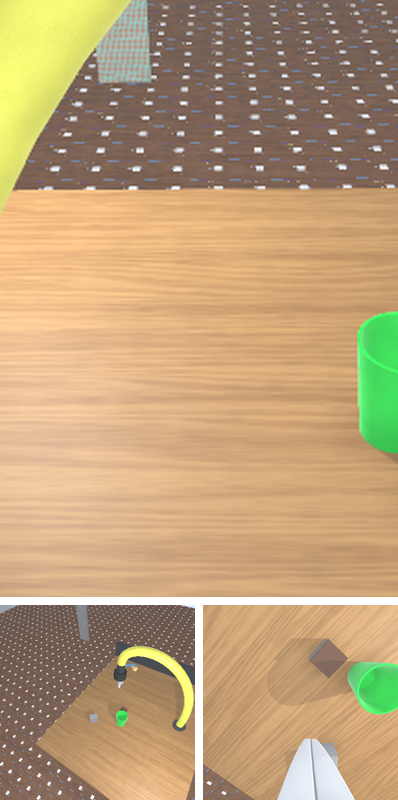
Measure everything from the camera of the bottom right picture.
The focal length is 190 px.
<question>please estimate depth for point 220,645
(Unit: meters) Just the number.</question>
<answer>0.377</answer>
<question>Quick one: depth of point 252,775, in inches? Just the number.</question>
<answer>19.3</answer>
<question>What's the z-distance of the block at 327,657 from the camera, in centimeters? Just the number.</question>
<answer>34.2</answer>
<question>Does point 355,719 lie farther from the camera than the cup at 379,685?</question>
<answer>yes</answer>
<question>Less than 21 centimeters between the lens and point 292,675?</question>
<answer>no</answer>
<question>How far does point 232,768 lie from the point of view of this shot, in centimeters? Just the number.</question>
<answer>48.0</answer>
